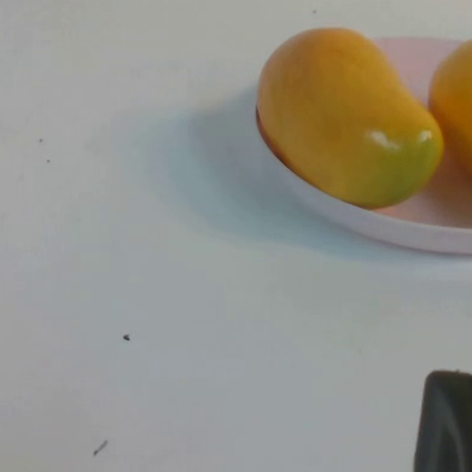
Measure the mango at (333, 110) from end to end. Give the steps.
Real span ≈ 9.2 cm
Opposite edges: (282, 44), (404, 200)
Apparent span = √((404 - 282)² + (200 - 44)²) = 198 px
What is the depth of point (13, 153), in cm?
38.2
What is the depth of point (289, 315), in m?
0.294
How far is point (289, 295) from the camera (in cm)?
30.2
